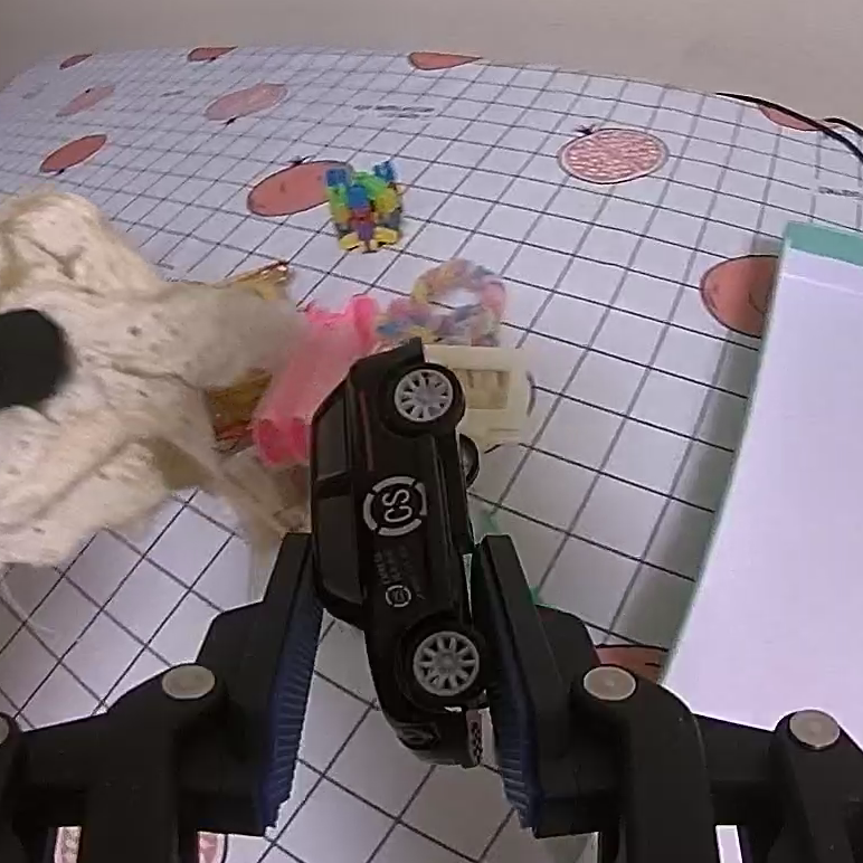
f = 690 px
**Question:** To make 'the black toy car at (391, 464) is ___ the camera than the colourful block toy at (361, 201)' false, which would you put in the blank, closer to or farther from?
**Answer:** Farther from

**Question:** Someone says the colourful block toy at (361, 201) is nearer to the camera than the black toy car at (391, 464). Are they right?
**Answer:** No

